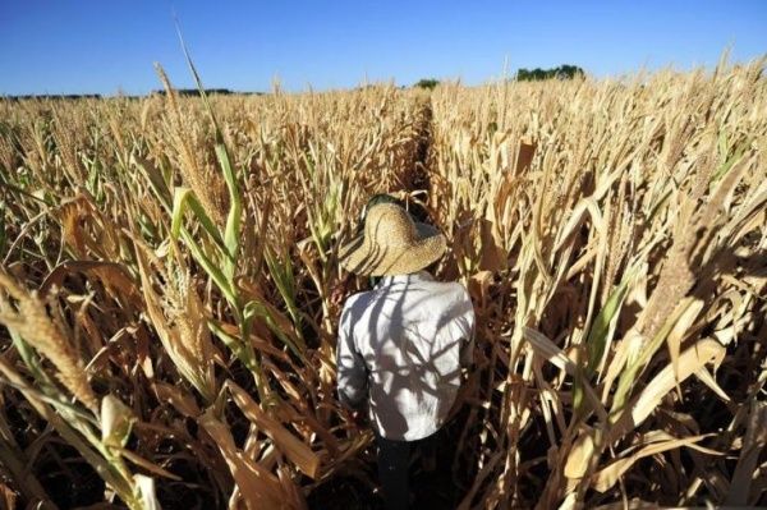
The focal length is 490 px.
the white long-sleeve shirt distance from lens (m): 1.81
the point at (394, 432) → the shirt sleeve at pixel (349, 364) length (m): 0.36
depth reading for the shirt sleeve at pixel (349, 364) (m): 1.81
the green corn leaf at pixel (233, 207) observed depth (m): 1.36
